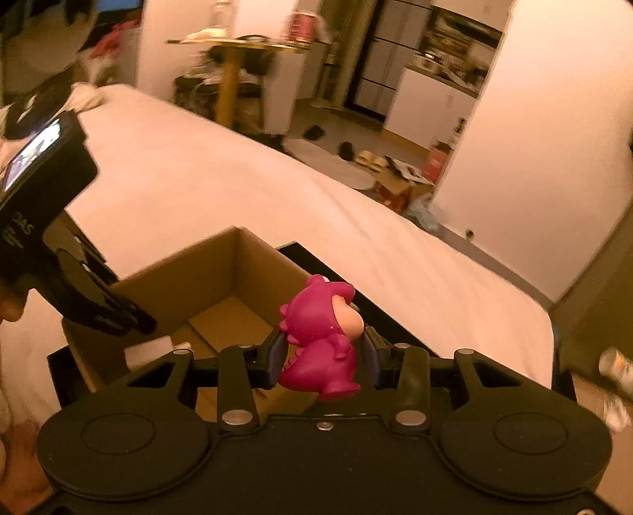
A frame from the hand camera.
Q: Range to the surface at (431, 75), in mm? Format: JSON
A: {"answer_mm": 2009}
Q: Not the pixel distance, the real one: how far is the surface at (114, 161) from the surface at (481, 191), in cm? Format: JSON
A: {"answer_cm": 147.4}
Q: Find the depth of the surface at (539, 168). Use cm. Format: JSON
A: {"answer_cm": 105.2}
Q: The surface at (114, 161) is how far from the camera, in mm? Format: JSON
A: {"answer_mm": 523}
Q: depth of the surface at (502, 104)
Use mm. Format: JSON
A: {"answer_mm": 1014}
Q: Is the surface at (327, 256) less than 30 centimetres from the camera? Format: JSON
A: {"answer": false}
